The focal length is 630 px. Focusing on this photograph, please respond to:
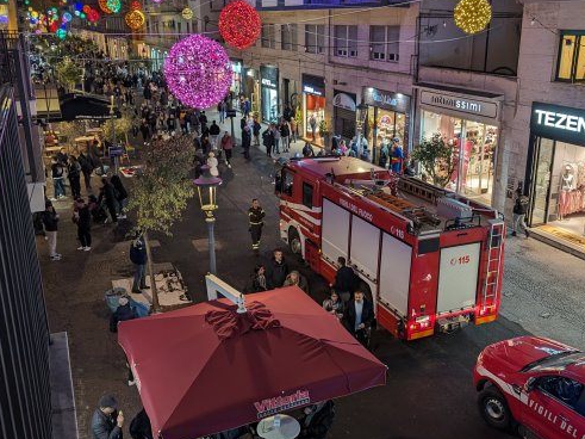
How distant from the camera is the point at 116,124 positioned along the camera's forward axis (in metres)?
29.2

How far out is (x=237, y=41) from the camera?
21.2m

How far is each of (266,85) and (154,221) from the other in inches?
1116

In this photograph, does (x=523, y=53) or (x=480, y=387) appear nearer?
(x=480, y=387)

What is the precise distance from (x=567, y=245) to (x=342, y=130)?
16.2m

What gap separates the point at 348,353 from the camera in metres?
8.65

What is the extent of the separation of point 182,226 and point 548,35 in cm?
1332

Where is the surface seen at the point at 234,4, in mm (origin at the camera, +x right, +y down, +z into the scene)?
(-1892, -7018, 20664)

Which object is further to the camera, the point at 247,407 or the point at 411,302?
the point at 411,302

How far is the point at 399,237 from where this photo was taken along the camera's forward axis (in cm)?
1287

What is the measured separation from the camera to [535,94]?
19288 mm

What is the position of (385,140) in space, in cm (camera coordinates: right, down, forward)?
(431, -367, 2889)

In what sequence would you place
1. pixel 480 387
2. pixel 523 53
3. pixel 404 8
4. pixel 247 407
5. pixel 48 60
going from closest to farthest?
pixel 247 407, pixel 480 387, pixel 523 53, pixel 404 8, pixel 48 60

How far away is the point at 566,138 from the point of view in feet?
59.9

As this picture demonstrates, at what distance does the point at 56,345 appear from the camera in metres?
4.80

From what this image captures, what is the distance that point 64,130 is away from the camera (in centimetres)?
2995

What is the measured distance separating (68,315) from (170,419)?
866 centimetres

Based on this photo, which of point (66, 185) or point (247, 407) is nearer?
point (247, 407)

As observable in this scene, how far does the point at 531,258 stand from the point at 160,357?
13362 millimetres

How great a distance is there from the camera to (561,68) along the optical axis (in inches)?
723

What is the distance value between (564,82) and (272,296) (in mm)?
12712

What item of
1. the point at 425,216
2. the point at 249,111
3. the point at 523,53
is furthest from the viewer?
the point at 249,111

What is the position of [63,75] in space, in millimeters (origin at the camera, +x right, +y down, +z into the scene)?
(-13091, -8241, 36932)
